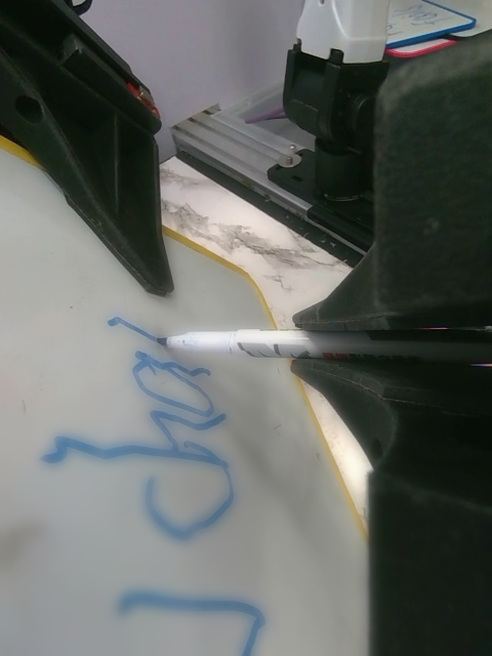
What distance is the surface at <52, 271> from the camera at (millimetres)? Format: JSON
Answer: {"estimate_mm": 128}
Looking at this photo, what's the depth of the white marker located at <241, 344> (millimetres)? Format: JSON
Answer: {"estimate_mm": 139}
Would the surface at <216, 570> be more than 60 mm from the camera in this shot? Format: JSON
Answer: {"estimate": true}
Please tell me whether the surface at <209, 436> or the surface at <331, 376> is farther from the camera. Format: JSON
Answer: {"estimate": "surface at <209, 436>"}
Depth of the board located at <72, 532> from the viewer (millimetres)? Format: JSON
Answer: {"estimate_mm": 92}
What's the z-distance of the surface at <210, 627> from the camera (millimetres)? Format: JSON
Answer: {"estimate_mm": 109}
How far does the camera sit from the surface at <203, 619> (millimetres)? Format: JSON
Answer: {"estimate_mm": 109}
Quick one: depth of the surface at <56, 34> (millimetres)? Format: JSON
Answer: {"estimate_mm": 153}
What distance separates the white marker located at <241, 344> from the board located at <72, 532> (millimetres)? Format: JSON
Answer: {"estimate_mm": 73}
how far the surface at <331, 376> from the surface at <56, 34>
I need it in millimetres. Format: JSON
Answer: {"estimate_mm": 165}
